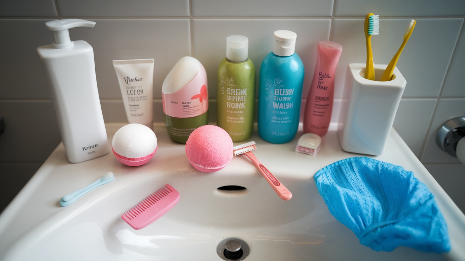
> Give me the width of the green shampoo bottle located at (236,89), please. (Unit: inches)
Approx. 2.2 inches.
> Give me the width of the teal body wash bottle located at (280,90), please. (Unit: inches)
Approx. 2.4 inches.
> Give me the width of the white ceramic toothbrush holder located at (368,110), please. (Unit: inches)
Approx. 3.1 inches.
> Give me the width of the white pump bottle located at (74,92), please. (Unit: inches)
Approx. 2.4 inches.
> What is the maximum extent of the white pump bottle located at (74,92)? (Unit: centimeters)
Approx. 18.8 centimeters.
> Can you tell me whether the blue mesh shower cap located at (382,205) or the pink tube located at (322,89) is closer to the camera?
The blue mesh shower cap.
